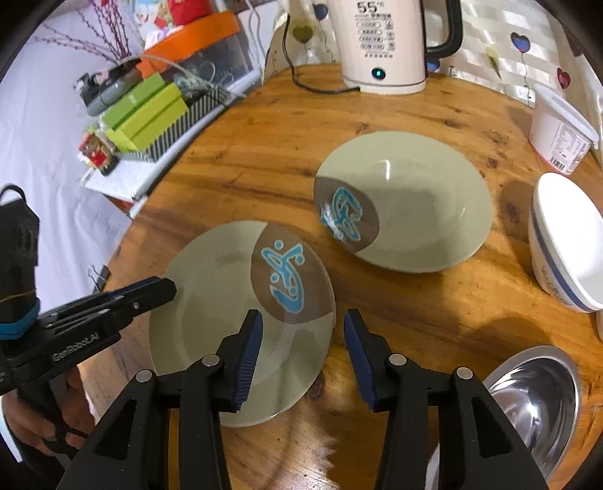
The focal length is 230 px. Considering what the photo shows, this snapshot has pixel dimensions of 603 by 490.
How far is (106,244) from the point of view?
0.81 metres

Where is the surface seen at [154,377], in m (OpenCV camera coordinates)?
(-0.052, 0.043, 0.061)

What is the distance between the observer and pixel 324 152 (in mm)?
228

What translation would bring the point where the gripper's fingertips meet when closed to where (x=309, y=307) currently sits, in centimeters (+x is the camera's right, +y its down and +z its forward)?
(0.4, -0.5, 0.8)

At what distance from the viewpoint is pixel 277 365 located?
0.427ft

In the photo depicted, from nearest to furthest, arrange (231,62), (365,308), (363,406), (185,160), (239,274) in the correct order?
(363,406) → (365,308) → (239,274) → (185,160) → (231,62)

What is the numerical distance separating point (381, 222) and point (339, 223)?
0.03m

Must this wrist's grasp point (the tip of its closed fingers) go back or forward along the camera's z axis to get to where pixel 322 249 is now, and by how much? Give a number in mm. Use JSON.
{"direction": "forward", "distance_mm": 47}

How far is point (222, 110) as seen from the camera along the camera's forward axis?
0.42 m

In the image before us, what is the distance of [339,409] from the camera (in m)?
0.12

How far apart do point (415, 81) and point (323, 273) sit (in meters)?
0.33

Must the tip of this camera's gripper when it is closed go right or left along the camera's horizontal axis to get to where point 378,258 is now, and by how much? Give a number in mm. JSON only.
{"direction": "right", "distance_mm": 48}

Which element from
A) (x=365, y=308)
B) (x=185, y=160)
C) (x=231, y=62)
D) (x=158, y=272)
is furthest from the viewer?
(x=231, y=62)

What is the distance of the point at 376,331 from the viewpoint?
14.0 cm

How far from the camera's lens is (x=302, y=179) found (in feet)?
0.71

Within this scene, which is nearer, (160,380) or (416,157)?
(160,380)

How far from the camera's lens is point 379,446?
0.10 metres

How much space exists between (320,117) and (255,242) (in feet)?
0.68

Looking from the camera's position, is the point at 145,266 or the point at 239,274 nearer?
the point at 239,274

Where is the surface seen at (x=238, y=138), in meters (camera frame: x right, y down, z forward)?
(-0.089, -0.167, 0.291)

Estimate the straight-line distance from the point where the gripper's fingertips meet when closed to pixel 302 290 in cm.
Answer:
2.1

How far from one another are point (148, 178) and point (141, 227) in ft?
0.47

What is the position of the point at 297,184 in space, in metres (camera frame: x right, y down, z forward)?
(-0.004, -0.069, 0.216)

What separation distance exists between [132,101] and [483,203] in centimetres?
56.5

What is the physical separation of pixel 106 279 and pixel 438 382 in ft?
1.21

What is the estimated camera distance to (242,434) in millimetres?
126

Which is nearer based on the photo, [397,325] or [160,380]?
[160,380]
